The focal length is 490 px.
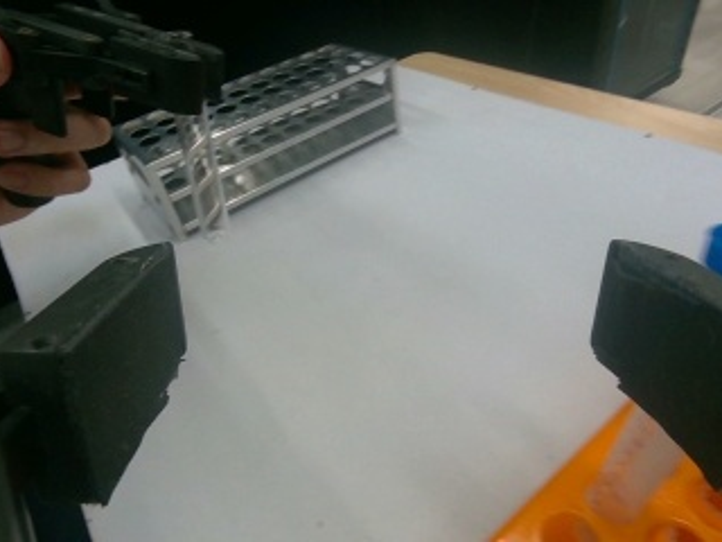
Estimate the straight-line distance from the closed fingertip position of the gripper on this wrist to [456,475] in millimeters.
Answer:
151

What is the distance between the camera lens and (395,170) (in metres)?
0.443

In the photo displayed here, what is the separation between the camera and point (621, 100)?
1.735 ft

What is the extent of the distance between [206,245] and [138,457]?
0.182 metres

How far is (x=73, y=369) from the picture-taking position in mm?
62

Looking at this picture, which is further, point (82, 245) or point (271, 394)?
point (82, 245)

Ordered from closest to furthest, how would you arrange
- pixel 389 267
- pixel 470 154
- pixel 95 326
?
pixel 95 326 < pixel 389 267 < pixel 470 154

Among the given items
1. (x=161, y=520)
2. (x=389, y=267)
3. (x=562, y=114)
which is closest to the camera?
(x=161, y=520)

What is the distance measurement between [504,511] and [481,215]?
22.0cm

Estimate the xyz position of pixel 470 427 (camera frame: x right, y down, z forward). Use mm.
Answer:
(55, 79, 246)

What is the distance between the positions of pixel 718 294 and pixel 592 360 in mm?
212

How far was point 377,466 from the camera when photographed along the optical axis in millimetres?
237

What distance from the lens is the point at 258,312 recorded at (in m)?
0.329

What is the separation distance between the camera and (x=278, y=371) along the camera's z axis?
0.951 ft

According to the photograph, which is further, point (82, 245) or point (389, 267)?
point (82, 245)

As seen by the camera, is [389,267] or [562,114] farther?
[562,114]

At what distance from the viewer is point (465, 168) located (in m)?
0.430

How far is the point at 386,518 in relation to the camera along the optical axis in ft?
0.717

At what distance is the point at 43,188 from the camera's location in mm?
257

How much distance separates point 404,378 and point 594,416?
0.316 feet

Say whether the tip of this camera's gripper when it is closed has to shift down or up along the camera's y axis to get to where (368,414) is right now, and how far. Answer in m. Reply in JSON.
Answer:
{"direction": "down", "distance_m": 0.069}

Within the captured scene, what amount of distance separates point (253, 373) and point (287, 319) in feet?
0.148

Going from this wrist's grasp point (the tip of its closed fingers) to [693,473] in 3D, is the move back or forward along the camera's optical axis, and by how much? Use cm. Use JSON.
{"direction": "forward", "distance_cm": 5.6}

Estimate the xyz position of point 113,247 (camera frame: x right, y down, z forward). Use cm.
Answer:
(-21.0, -2.0, 41.2)

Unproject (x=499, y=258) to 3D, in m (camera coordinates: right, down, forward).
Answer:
(0.095, -0.008, 0.336)

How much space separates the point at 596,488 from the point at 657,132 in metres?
0.422

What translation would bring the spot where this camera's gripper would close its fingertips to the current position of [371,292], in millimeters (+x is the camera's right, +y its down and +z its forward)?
(0, 8, 217)
